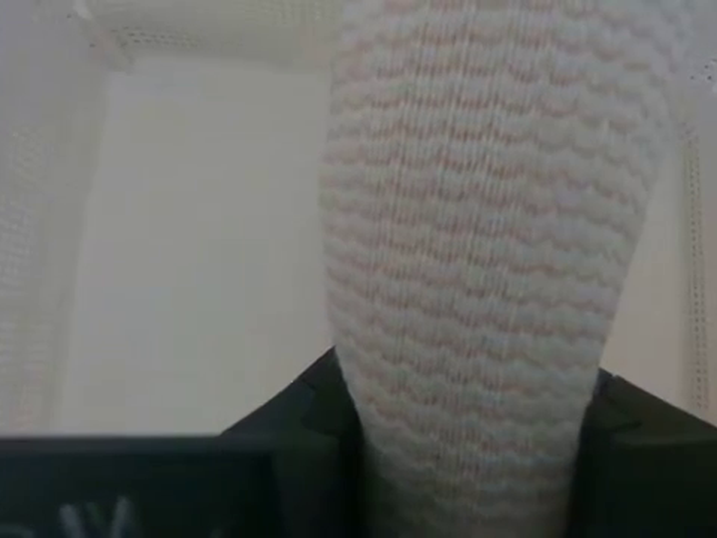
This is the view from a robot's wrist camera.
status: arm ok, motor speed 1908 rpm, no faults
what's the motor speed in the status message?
1908 rpm
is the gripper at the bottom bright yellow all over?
no, it's black
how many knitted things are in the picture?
just one
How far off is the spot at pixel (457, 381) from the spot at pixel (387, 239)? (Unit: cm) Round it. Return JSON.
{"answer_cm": 2}
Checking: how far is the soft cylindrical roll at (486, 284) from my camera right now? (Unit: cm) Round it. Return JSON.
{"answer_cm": 6}
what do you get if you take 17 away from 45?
taking 17 away from 45 leaves 28.
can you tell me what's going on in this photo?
a black gripper is holding a soft, pale pinkish-white ribbed fabric item over a white container with small holes in its sides.
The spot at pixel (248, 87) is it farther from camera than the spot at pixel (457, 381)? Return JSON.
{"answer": true}
